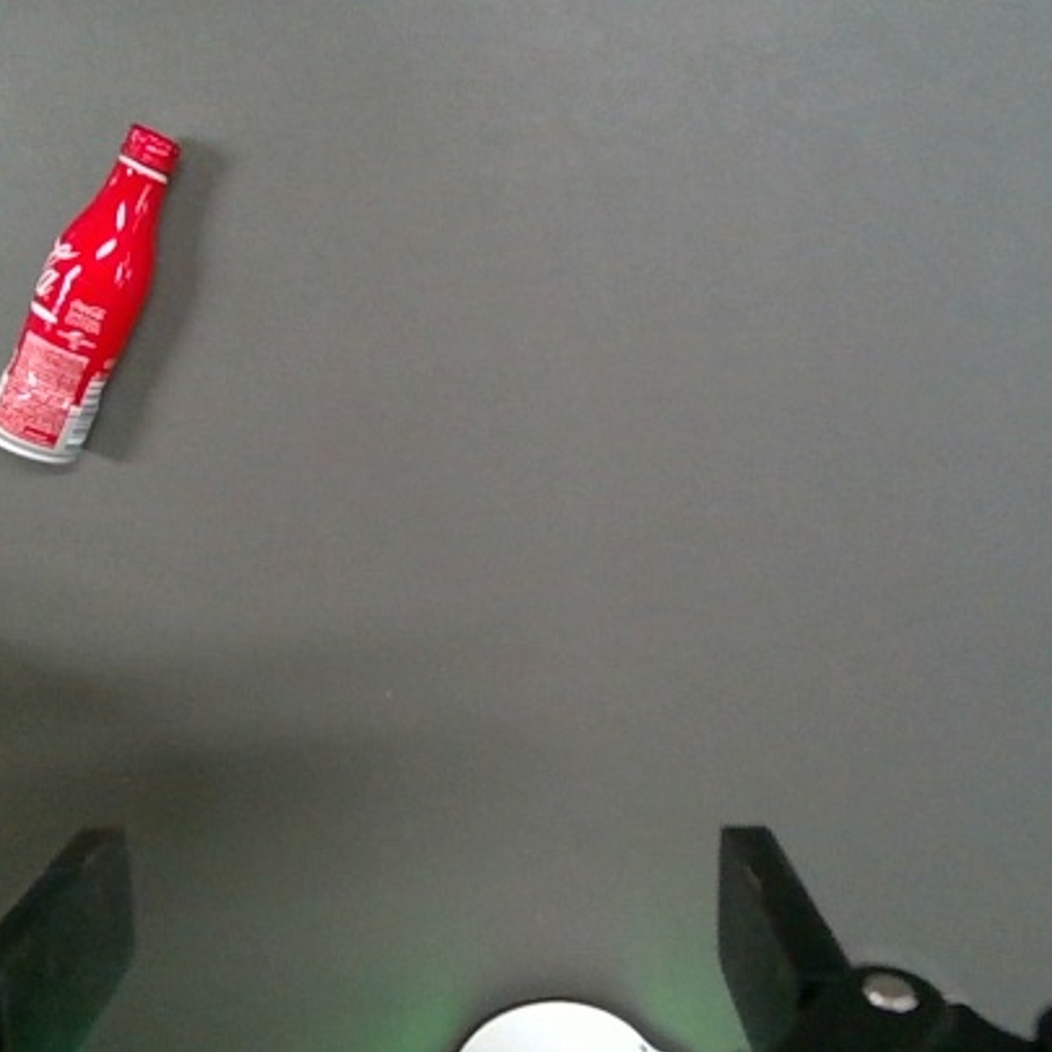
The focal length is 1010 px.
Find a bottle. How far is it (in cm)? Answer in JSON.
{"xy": [81, 302], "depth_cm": 53.3}
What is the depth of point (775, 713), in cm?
62.6
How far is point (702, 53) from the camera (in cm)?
54.6
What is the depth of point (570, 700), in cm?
62.3
